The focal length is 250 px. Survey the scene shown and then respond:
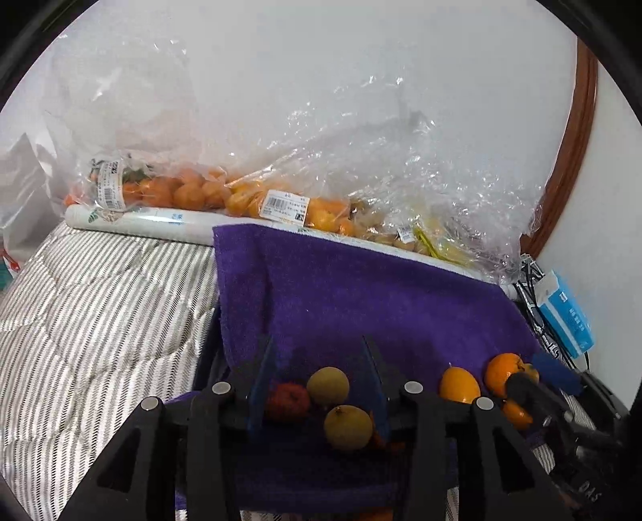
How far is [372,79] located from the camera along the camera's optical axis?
252 millimetres

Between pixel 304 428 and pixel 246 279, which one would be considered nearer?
pixel 304 428

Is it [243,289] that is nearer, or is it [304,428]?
[304,428]

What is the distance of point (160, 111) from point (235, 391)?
24.9 cm

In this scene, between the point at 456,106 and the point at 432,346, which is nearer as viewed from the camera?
the point at 432,346

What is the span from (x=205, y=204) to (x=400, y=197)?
0.255 metres

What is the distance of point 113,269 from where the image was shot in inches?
6.80

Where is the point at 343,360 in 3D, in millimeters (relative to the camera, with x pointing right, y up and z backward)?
(19, -59, -171)

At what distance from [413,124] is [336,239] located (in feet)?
0.836

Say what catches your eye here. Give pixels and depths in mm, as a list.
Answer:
- oval orange fruit [460,386]: 144 mm
- purple towel [361,297]: 228 mm
- red fruit [287,402]: 119 mm
- mandarin [504,372]: 158 mm

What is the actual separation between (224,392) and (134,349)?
0.111 meters

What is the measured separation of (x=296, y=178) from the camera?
298 mm

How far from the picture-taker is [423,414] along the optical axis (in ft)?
0.209

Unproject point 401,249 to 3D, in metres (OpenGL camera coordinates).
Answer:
(0.098, 0.035, -0.276)

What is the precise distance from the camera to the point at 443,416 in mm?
61

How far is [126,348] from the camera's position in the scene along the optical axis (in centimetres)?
12.9

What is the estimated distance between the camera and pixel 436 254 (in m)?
0.291

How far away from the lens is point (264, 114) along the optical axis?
275mm
